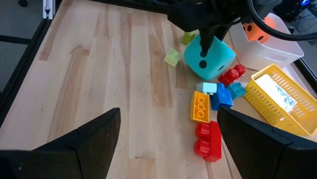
<question>how far is the red double brick seen at (208, 140) off the gripper line vertically in the hand cam
Measure in inches. Answer in a sentence.</question>
<answer>To line the gripper up with the red double brick seen at (208, 140) in its own frame, it must move 5.0 inches down.</answer>
<question>How far ahead, along the approach direction, is the red double brick seen at (208, 140) from the gripper fingers? Measure in inches. Answer in a sentence.</question>
<answer>The fingertips would draw even with the red double brick seen at (208, 140) after a forward move of 5.4 inches.</answer>
<question>Hey, is the orange brick seen at (201, 107) within 4 inches of your fingertips right now?</question>
<answer>no</answer>
